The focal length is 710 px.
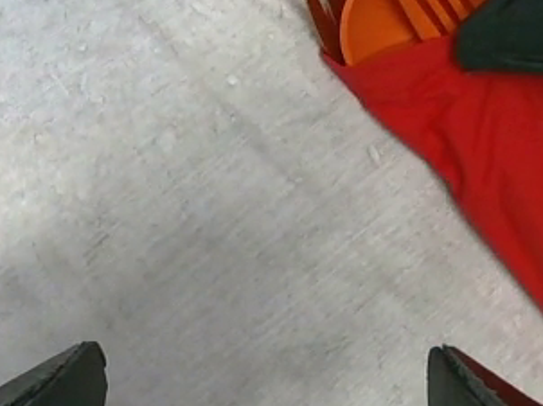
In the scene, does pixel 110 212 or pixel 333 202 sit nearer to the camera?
pixel 110 212

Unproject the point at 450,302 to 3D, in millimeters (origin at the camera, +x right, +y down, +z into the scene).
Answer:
(59, 33, 230)

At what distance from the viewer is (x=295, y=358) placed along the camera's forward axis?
0.686 feet

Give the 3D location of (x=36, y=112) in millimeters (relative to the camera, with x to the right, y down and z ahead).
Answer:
(-61, -23, 189)

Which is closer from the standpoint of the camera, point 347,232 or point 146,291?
point 146,291

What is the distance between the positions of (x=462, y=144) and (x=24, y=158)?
12.5 cm

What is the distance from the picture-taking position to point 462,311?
231 mm

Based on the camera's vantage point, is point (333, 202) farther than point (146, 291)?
Yes

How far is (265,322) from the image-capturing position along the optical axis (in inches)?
8.13

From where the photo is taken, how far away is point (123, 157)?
196 mm

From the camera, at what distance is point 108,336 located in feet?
0.62

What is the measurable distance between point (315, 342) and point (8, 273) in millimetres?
89

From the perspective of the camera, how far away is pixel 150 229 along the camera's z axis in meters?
0.20

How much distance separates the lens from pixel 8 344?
18.1 cm

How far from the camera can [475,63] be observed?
205mm

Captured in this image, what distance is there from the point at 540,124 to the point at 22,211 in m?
0.15

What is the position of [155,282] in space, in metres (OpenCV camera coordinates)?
(-0.032, 0.022, 0.196)

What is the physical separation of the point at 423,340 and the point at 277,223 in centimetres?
6.3

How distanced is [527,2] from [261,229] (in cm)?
9.5

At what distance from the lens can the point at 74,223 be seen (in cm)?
19.0
